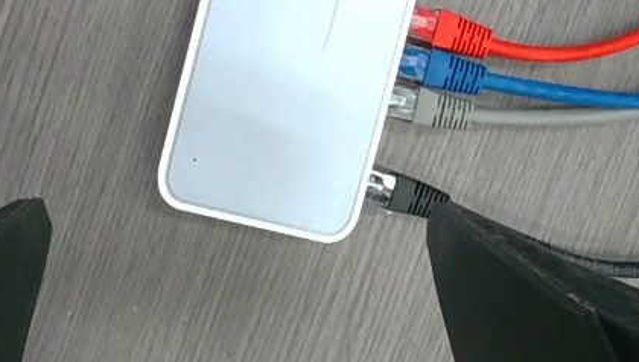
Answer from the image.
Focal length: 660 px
**Question:** Length of the straight line joining the point at [559, 332] and the switch @ [289, 111]?
A. 1161 millimetres
B. 135 millimetres
C. 277 millimetres
D. 567 millimetres
**Answer:** B.

**Question:** how far the point at [89, 29] from the point at [87, 120]
A. 32 millimetres
B. 19 millimetres
**Answer:** A.

**Question:** Give me the range from the camera to the switch @ [289, 111].
A. 216 millimetres
B. 140 millimetres
**Answer:** A.

**Question:** The point at [347, 326] — depth?
A. 257 millimetres
B. 480 millimetres
**Answer:** A.

